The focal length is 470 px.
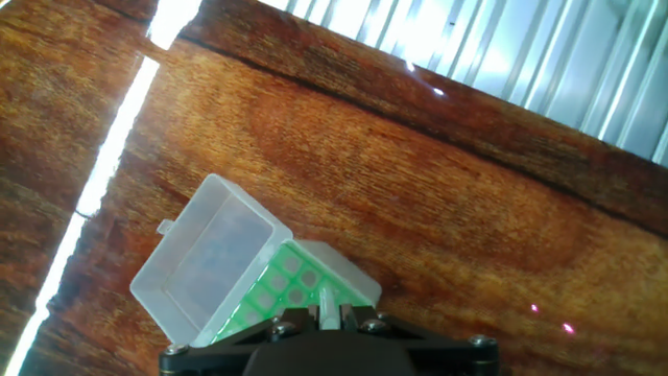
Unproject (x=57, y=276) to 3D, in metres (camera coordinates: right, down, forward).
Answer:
(-0.296, 0.098, 0.502)

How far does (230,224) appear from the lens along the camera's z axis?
0.49 meters

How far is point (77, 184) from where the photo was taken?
50.0 centimetres

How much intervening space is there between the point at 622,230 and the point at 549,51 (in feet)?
0.64

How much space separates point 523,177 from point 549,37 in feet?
0.47

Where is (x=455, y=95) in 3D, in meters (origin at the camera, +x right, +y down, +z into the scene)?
(0.121, -0.090, 0.483)

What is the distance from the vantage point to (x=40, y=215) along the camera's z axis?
0.50m

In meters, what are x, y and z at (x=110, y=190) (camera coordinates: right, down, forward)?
(-0.239, 0.007, 0.499)

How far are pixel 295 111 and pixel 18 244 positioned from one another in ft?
1.08

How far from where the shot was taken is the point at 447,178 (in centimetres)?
48.4

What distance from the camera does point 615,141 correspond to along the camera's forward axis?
0.48 metres

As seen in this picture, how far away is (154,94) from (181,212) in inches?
4.98

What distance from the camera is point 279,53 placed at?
49.0cm

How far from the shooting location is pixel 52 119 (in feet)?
1.64

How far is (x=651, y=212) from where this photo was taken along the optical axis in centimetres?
47.4

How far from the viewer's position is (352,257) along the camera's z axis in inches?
19.20

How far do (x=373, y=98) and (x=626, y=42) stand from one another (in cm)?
26.2

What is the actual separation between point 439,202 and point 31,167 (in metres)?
0.43
